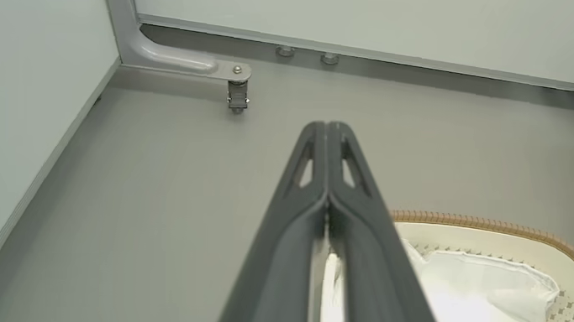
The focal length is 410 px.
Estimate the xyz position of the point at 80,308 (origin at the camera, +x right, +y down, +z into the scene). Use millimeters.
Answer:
(-234, 167, 500)

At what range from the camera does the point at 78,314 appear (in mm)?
496

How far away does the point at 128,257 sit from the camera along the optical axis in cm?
54.3

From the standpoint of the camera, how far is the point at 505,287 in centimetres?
48.1

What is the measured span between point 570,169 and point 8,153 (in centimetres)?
84.2

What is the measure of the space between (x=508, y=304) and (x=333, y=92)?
450 millimetres

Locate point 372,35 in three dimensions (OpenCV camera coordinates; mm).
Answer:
(157, -229, 719)

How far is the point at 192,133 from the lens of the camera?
0.679 m

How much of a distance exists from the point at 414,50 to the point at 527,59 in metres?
0.214

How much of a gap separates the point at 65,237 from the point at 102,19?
0.976 feet

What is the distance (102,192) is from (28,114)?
0.170m

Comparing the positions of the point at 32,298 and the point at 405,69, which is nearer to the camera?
the point at 32,298

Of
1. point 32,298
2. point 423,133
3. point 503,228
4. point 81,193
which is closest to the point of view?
point 503,228

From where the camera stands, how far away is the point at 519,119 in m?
0.778

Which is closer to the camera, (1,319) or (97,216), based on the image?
(1,319)

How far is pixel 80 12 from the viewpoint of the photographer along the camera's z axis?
515 millimetres

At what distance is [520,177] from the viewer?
0.683 meters

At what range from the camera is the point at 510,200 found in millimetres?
651

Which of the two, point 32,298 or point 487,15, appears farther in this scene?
point 487,15

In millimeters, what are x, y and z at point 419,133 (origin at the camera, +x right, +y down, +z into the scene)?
(240, -50, 727)

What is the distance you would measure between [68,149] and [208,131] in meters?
0.207

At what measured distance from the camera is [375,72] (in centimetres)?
82.7

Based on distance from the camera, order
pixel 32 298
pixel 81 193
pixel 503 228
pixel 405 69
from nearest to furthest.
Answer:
pixel 503 228, pixel 32 298, pixel 81 193, pixel 405 69
